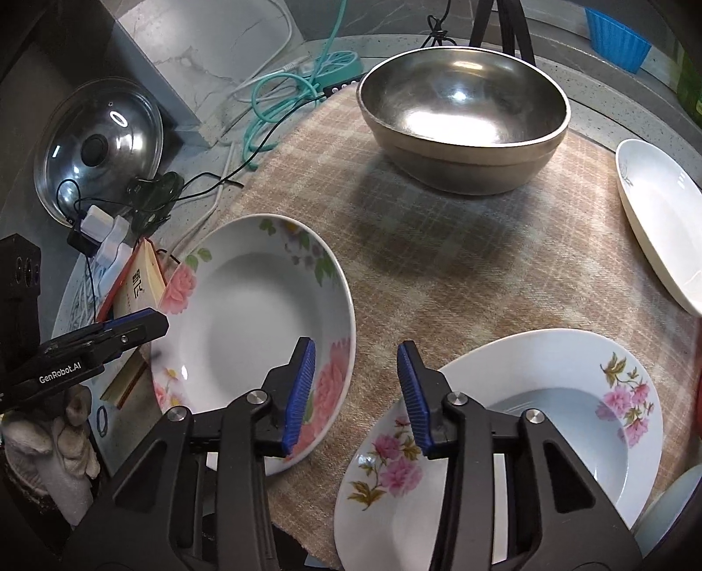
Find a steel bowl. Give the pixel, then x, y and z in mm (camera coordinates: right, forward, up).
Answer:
(465, 110), at (90, 172, 133)

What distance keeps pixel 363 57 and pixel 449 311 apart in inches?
19.18

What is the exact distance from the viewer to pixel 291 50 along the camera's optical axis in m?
0.40

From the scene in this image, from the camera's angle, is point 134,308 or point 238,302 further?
point 134,308

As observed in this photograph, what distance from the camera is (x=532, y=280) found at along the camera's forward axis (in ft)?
0.47

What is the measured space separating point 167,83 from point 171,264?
299 mm

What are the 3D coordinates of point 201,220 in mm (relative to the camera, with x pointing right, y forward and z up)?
(-188, 294, 71)

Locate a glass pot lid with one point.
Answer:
(101, 145)

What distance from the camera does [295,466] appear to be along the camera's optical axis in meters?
0.14

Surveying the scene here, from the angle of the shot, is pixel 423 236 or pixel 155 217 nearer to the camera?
pixel 423 236

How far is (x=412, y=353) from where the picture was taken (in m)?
0.10

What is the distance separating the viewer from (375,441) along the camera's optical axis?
4.47 inches

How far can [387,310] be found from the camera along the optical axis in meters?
0.16

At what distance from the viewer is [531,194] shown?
0.16 metres

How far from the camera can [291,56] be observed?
0.41 m

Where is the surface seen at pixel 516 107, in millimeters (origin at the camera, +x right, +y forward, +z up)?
(123, 145, 127)

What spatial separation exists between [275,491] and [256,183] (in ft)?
0.88

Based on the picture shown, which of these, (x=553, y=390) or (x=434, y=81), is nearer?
(x=553, y=390)

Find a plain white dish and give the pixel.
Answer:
(663, 220)

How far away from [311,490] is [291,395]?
113 millimetres
